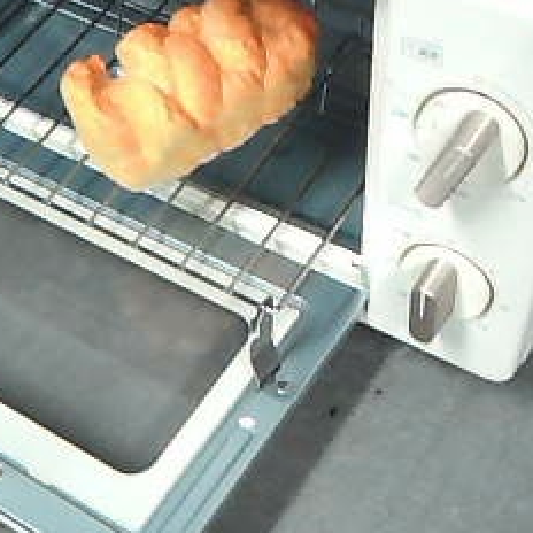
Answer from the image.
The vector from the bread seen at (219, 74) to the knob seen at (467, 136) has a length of 12 centimeters.
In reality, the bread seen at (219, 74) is 5 centimeters wide.
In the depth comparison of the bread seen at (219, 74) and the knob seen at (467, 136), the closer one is the knob.
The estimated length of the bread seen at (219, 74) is 11 centimeters.
